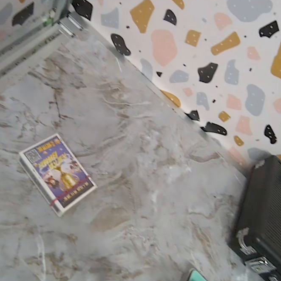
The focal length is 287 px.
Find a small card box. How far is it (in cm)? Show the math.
Location: (58, 172)
Opposite edges: (36, 143), (78, 202)
Apparent span = √((78 - 36)² + (202 - 143)²) = 72 px
Real span ≈ 8.7 cm
Distance from the camera = focal length × real span / apparent span = 287 × 8.7 / 72 = 34.7 cm
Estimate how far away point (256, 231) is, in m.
0.44
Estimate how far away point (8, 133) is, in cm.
37.3
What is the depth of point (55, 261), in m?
0.34
